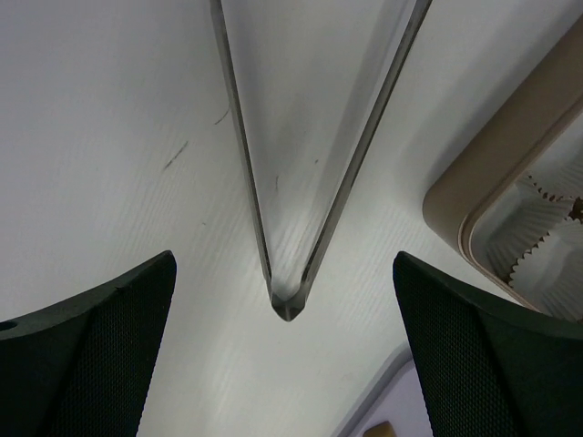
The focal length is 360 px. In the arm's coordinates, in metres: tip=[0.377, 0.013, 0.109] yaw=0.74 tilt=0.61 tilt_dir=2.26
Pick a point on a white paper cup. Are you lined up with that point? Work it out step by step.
White paper cup: pixel (547, 278)
Going straight down, the gripper lands at: (280, 212)
Offset right in the picture ≈ 0.190 m
Offset up in the picture ≈ -0.048 m
Picture right, in the arm's axes = (cos(yaw), sin(yaw)) = (cos(0.74), sin(0.74)) = (0.738, 0.674)
Picture up, in the arm's axes = (-sin(yaw), cos(yaw)) = (-0.674, 0.738)
Move = offset right × picture right + offset up × picture up = 0.190 × (0.738, 0.674) + (-0.048) × (-0.674, 0.738) = (0.173, 0.093) m
Target = tip + move = (0.377, 0.013) + (0.173, 0.093) = (0.550, 0.106) m
Length of the move = √(0.173² + 0.093²) = 0.196 m
Lined up (within 0.02 m)? 0.196 ≥ 0.02, so no
